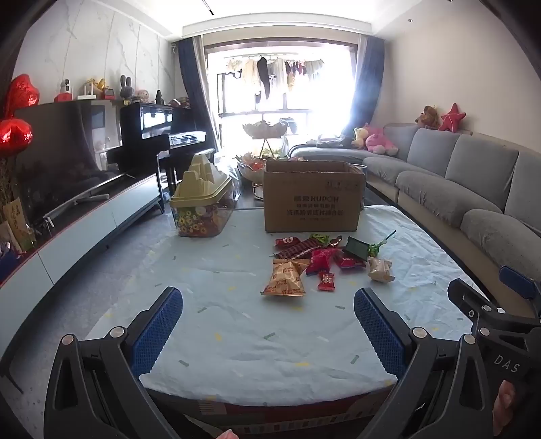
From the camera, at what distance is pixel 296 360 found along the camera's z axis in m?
0.210

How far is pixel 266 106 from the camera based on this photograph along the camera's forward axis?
3787 mm

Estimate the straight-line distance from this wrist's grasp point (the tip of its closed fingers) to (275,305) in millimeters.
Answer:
183

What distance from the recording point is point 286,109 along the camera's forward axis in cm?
379.7

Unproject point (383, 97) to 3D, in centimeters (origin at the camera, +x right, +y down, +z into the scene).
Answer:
(173.0, -198.0, 227.2)

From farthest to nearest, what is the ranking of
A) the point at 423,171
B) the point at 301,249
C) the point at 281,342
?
the point at 423,171, the point at 301,249, the point at 281,342

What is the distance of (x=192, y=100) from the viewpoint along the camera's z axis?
2.391 meters

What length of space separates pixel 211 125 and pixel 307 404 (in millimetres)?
3010

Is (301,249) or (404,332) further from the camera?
(301,249)

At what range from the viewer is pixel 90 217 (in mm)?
901

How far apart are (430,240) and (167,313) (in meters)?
0.590

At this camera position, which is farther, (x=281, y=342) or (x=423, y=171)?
(x=423, y=171)

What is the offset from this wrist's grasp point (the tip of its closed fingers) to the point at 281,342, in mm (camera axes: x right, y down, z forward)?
(17, 109, 105)

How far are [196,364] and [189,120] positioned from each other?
10.016 feet

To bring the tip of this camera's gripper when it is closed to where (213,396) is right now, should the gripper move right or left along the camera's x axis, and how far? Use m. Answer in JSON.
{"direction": "left", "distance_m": 0.059}

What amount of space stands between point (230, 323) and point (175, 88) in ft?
11.210

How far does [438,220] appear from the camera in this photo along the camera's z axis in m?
0.880

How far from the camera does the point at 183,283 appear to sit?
34.2 cm

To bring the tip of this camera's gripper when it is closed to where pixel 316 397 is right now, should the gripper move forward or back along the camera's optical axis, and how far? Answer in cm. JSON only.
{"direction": "forward", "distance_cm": 3.3}

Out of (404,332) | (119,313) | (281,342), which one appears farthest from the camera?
(119,313)

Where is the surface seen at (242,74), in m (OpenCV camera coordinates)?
(-0.435, -2.725, 2.873)

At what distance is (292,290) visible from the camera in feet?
0.972

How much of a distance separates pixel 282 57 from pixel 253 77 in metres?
0.639

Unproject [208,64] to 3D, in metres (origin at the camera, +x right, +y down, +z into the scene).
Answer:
(-0.943, -2.617, 2.412)

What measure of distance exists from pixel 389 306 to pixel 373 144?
98.85 inches

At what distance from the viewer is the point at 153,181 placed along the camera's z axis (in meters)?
1.592

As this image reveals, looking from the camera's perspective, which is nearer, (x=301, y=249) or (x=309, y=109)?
(x=301, y=249)
